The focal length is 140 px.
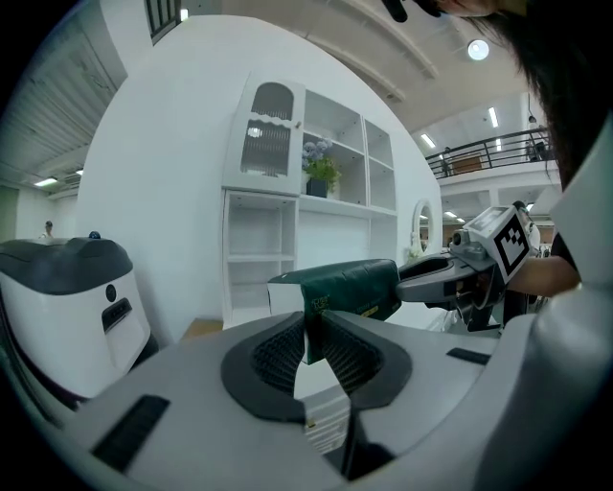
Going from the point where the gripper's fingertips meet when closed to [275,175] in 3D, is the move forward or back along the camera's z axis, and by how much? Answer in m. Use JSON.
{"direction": "forward", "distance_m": 0.416}

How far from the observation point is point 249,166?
48.5 centimetres

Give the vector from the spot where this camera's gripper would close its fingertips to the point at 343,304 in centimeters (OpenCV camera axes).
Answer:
(2.4, 0.1, 1.2)

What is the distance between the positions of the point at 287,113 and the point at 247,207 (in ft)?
1.63

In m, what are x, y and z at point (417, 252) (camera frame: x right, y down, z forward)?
(1.162, 0.094, 1.318)

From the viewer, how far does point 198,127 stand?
56.6 centimetres

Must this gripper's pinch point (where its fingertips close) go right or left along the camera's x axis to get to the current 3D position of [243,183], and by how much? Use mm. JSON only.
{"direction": "left", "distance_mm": 237}

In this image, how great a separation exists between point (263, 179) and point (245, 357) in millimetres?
556

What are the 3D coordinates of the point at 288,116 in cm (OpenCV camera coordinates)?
(-8.4, -57.5, 52.7)

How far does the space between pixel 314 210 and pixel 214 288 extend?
69.9cm

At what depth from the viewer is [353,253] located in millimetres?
1029

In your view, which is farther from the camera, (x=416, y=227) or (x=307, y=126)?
(x=416, y=227)

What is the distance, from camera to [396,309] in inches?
5.97

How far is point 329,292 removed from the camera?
0.12m

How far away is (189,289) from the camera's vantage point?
0.60 meters

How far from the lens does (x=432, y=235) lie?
155.6cm

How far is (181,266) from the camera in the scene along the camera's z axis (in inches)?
23.28

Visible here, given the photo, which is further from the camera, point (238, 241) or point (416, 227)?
point (416, 227)

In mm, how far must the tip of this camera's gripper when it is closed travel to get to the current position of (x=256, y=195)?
510

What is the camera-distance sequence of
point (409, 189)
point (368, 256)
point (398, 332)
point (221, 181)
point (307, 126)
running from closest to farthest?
point (398, 332) → point (221, 181) → point (307, 126) → point (368, 256) → point (409, 189)

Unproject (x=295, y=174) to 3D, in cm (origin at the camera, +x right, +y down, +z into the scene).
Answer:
(-4.8, -28.5, 55.5)

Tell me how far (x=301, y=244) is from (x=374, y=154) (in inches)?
35.72

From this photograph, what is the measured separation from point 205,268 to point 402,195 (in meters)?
1.75

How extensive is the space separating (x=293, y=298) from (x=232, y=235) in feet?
2.28

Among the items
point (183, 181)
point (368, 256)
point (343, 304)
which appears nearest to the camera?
point (343, 304)

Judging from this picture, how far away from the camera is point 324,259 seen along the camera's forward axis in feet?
3.04

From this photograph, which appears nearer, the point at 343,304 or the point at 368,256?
the point at 343,304
